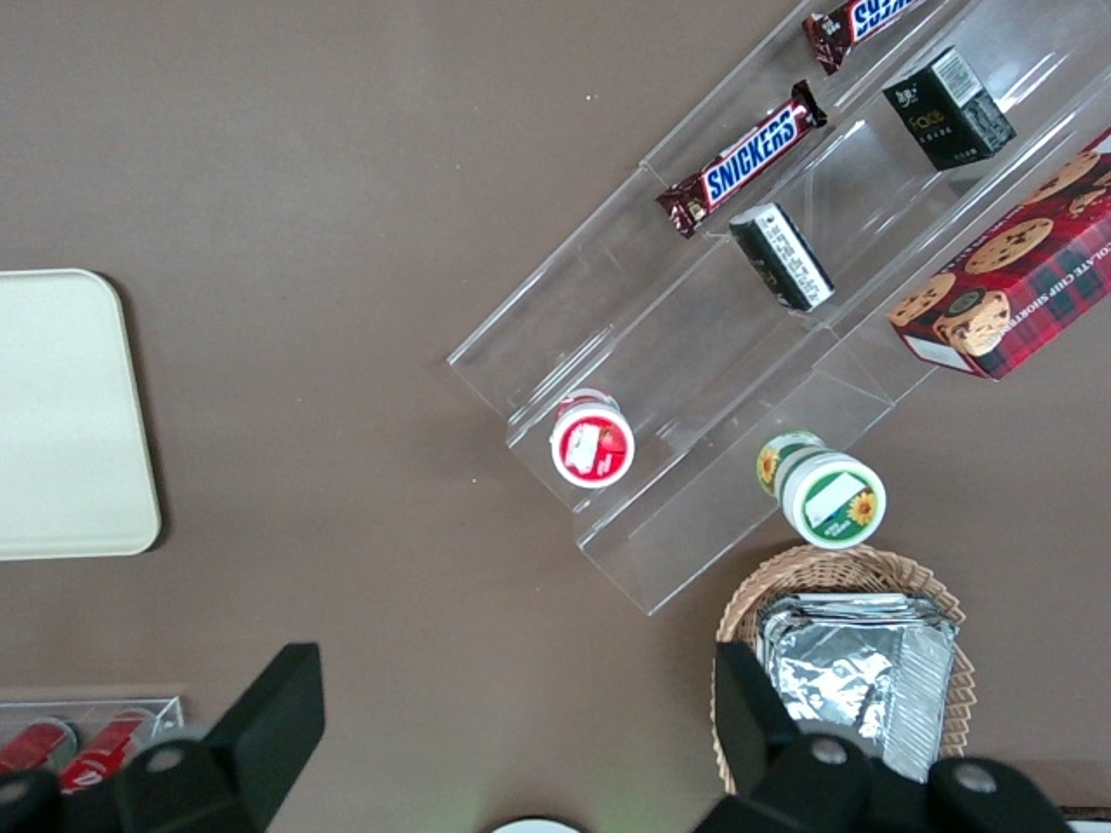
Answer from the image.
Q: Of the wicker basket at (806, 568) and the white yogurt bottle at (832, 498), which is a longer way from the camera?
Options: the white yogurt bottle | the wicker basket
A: the wicker basket
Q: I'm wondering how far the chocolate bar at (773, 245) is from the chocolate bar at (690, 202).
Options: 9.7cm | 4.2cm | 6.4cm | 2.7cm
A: 9.7cm
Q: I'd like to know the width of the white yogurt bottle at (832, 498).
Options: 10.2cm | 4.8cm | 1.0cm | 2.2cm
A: 4.8cm
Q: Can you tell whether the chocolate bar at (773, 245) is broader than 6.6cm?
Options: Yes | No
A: No
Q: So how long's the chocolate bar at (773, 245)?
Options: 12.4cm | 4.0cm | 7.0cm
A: 7.0cm
